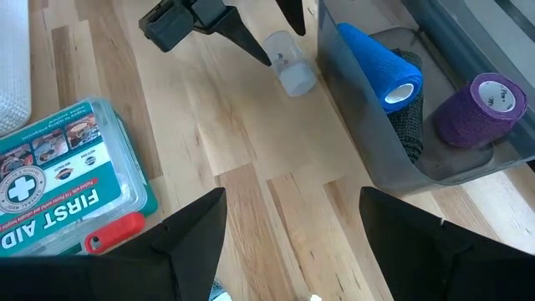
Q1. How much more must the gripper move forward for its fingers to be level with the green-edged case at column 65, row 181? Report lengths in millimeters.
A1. Looks like 89mm.

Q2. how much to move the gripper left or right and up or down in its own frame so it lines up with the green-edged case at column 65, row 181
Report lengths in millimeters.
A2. The gripper should go 169mm left and 37mm down.

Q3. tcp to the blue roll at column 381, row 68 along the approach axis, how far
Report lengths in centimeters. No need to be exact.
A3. Roughly 12cm.

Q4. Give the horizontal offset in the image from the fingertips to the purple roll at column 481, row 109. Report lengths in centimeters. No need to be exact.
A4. For the purple roll at column 481, row 109: 15cm right.

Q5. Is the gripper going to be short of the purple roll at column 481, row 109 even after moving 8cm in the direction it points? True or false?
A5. True.

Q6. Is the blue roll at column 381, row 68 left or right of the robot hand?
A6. Right, that's it.

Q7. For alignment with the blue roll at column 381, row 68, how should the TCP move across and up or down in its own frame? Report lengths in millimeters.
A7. The gripper should go 72mm right and 42mm up.

